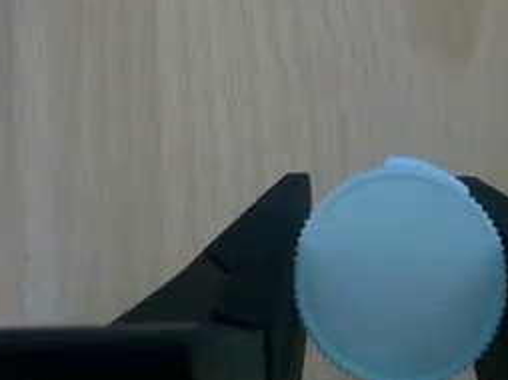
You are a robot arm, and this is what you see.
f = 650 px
the bottle span across = 2.6 cm.
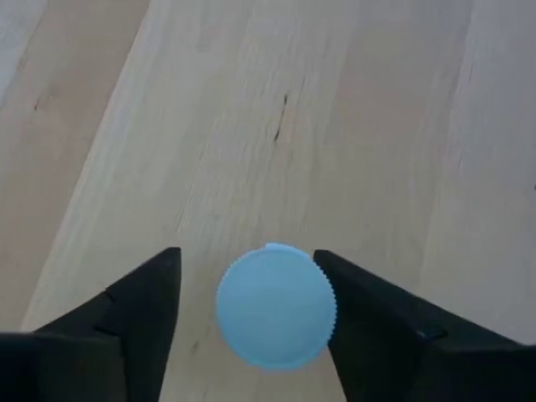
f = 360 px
the small bottle span across = 2.6 cm.
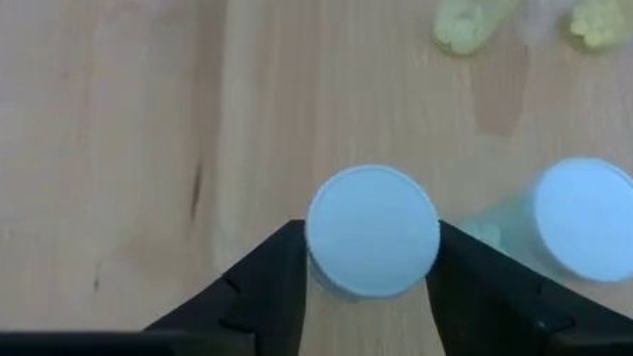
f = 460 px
one of the medicine bottles span across = 2.7 cm.
